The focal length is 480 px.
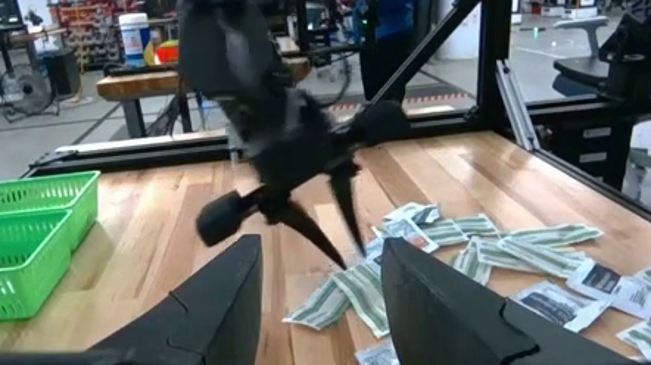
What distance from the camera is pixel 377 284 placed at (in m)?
0.414

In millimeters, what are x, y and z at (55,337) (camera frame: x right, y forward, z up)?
(-220, 370, -127)

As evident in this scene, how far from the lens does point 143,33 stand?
201.6 cm

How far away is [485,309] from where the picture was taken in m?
0.073

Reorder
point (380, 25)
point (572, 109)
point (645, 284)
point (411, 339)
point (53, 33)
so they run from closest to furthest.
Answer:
1. point (411, 339)
2. point (645, 284)
3. point (572, 109)
4. point (380, 25)
5. point (53, 33)

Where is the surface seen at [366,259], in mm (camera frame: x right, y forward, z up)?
(37, 452, -72)

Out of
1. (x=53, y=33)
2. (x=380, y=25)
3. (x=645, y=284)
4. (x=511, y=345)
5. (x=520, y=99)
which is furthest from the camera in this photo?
(x=53, y=33)

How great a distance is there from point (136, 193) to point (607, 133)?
0.765 m

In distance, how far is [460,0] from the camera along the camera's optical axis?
0.735 m

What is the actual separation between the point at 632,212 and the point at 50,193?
0.652 m

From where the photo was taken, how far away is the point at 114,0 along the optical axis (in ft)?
13.940

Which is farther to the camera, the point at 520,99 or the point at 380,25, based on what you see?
the point at 380,25

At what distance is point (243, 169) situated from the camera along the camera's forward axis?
0.707 meters

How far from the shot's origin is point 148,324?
2.50 inches

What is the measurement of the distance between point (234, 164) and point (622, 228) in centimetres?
49.9

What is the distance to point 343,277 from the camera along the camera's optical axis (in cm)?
42.9

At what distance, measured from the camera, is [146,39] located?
80.12 inches

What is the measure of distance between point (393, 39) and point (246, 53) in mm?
1884

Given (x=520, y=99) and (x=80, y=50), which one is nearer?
(x=520, y=99)

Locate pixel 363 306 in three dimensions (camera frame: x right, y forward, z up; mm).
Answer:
(29, 389, -100)

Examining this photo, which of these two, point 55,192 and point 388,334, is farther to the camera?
point 55,192

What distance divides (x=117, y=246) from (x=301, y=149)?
29.5 centimetres

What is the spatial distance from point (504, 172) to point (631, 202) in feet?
0.471
